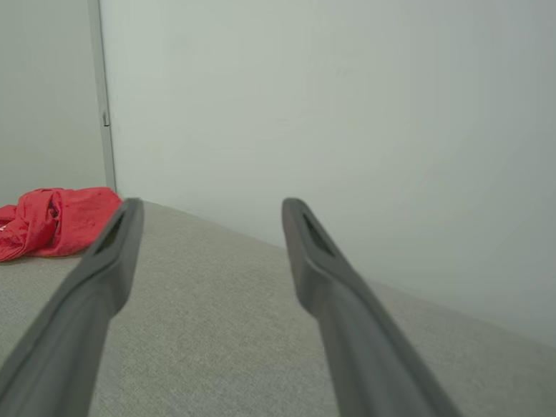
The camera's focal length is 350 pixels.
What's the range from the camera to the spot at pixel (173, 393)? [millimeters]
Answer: 273 mm.
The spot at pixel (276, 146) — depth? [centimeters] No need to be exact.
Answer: 69 cm.
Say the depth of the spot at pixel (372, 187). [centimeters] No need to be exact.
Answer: 62 cm.
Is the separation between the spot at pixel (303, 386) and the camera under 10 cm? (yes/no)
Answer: No.
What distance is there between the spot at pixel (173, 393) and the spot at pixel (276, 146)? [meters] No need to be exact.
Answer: 0.50 m.
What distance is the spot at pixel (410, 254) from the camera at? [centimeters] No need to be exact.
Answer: 62 cm.
